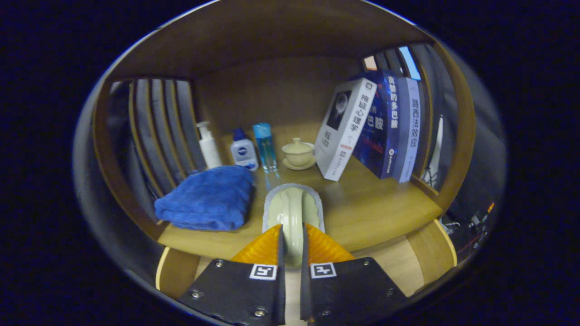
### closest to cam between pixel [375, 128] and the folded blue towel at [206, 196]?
the folded blue towel at [206, 196]

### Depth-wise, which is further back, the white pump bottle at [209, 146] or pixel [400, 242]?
the white pump bottle at [209, 146]

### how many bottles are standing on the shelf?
there are three bottles.

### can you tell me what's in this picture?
a gripper is holding a pale green object in front of a wooden shelf with a towel, some bottles, a small lidded cup and a few books.

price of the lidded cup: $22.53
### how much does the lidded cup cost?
$22.53

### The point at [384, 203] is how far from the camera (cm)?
about 21.4 cm

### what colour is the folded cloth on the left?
bright blue

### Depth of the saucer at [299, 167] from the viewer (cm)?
about 35.7 cm

